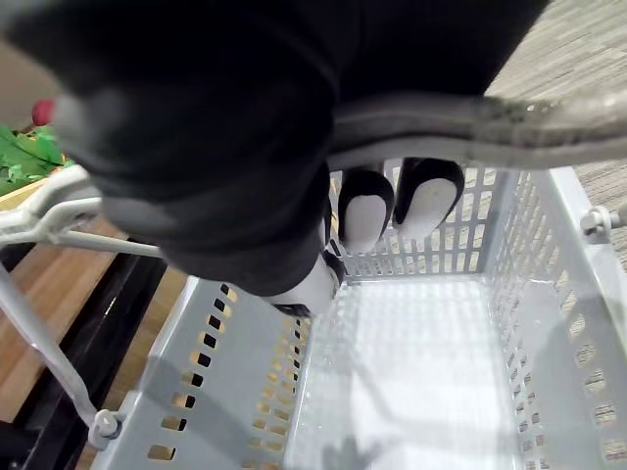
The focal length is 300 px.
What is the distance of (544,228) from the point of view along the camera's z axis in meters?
0.170

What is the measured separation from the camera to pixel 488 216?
0.918 ft

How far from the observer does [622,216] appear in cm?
13.0

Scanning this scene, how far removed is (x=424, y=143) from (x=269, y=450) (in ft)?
0.980

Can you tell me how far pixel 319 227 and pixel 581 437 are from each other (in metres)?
0.155

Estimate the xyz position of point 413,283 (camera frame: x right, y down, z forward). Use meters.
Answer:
(0.134, 0.046, 0.366)

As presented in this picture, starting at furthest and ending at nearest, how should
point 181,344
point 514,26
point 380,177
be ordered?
point 181,344, point 380,177, point 514,26

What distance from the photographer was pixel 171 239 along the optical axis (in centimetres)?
6.1

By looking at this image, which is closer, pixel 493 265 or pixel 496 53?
pixel 496 53

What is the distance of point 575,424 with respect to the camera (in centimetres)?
13.1

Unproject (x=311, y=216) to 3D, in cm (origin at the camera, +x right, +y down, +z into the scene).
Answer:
(0.1, -0.7, 6.7)

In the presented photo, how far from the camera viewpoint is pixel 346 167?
73mm

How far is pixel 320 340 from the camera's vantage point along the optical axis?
36.1 centimetres

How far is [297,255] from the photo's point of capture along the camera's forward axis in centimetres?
7.4

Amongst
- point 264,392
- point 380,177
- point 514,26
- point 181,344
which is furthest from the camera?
point 264,392

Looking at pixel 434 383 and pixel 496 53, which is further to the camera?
pixel 434 383

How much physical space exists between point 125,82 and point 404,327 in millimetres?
349

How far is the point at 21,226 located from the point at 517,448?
352 mm

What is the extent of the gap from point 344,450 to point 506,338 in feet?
0.615

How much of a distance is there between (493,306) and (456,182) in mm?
286

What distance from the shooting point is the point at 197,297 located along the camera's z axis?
0.692 feet

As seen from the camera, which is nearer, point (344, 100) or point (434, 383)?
point (344, 100)

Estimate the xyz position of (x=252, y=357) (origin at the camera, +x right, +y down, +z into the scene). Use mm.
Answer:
(-47, 99, 262)
